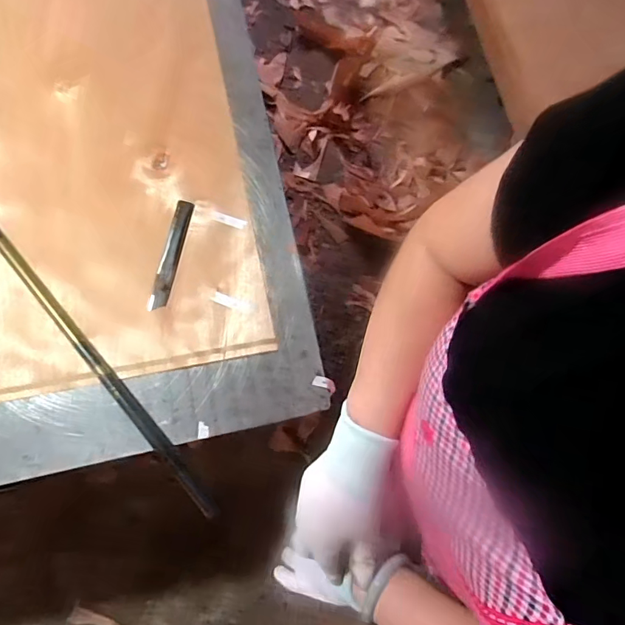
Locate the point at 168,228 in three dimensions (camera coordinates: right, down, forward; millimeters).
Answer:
(-201, -118, 653)

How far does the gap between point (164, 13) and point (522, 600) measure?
851 millimetres

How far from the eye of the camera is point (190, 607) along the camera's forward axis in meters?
1.288

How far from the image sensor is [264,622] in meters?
1.328

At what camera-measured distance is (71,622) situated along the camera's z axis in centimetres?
125.6

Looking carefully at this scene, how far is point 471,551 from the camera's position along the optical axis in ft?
0.909

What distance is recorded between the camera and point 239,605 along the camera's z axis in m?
1.321

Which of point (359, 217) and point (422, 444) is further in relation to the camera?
point (359, 217)

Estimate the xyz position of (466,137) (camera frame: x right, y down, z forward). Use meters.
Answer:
(0.525, -0.598, 1.591)

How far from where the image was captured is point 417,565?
0.491m

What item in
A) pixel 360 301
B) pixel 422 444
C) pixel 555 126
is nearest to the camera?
pixel 555 126

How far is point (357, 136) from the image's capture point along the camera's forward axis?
1571 millimetres

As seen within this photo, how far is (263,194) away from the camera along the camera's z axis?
68.8cm

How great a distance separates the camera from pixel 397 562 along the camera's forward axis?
0.478m

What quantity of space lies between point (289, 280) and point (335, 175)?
38.83 inches

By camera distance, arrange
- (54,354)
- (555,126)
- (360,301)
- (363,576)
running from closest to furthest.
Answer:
1. (555,126)
2. (363,576)
3. (54,354)
4. (360,301)

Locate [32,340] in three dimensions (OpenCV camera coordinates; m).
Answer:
(-0.370, 0.037, 0.616)

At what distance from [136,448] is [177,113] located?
18.94 inches

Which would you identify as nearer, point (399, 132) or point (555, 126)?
point (555, 126)

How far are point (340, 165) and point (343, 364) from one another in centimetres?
66.7

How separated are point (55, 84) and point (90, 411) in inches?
19.40

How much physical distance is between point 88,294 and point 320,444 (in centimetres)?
90.5

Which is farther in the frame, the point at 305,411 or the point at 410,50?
the point at 410,50
